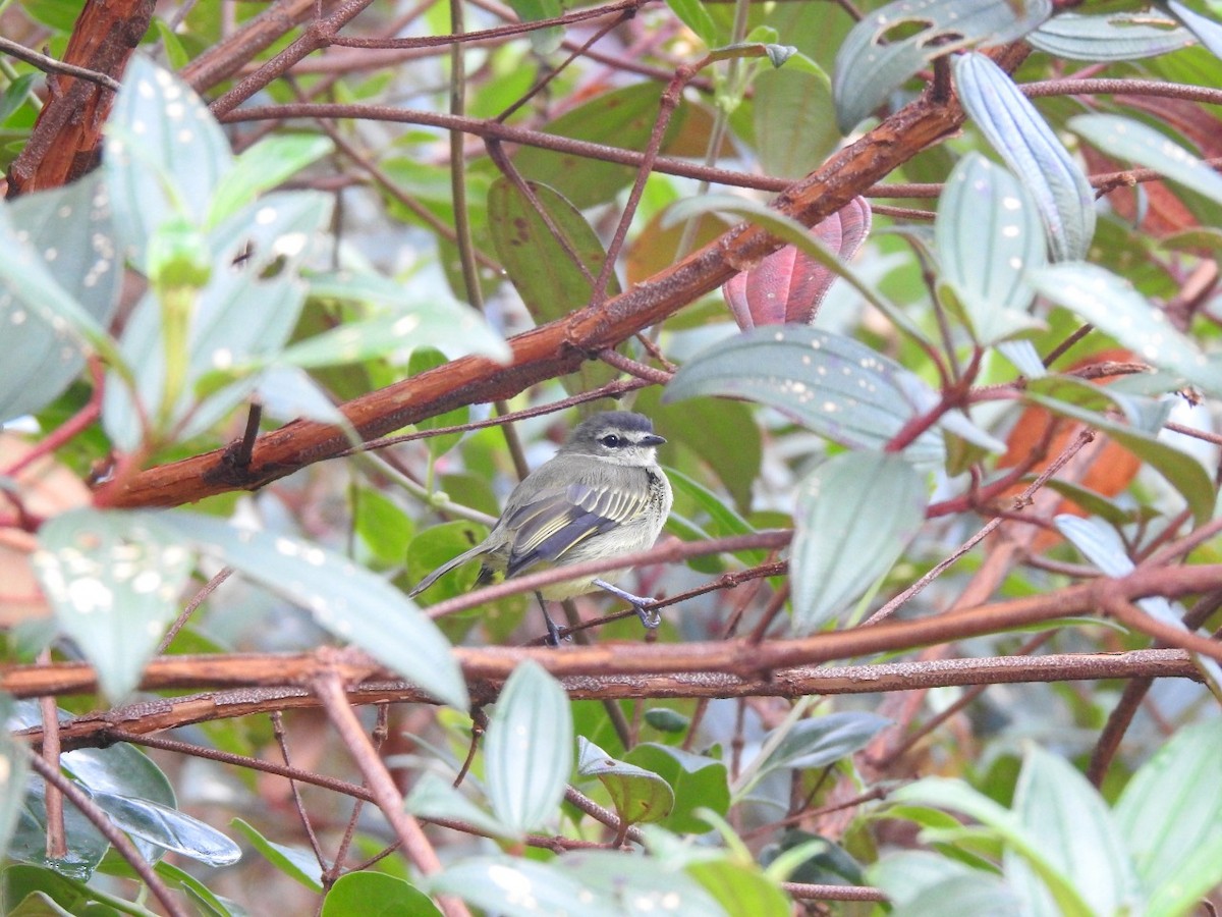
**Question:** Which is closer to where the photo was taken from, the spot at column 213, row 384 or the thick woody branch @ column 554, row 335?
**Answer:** It looks like the spot at column 213, row 384 is nearer.

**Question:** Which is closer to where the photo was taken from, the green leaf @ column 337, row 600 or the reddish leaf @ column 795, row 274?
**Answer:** It looks like the green leaf is nearer.

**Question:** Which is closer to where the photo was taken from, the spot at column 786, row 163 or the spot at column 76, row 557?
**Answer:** It looks like the spot at column 76, row 557 is nearer.

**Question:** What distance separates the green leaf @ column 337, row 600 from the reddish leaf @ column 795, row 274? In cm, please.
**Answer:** Somewhere around 29.7 cm.

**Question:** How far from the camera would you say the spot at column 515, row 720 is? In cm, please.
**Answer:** 56.6 cm from the camera.

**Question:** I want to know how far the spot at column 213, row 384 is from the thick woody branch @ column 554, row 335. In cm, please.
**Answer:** approx 22.8 cm

